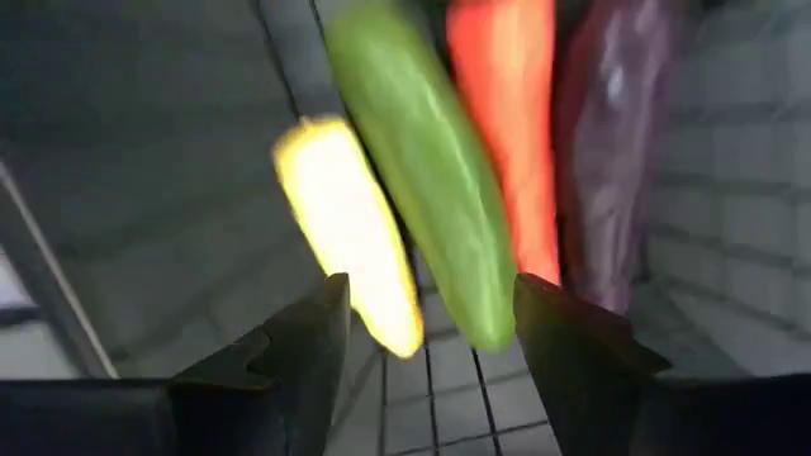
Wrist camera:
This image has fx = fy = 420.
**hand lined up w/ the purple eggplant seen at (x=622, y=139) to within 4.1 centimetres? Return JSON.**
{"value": false}

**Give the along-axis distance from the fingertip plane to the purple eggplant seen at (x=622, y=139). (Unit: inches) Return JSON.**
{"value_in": 2.8}

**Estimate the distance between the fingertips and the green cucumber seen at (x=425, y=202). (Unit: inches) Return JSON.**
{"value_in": 2.6}

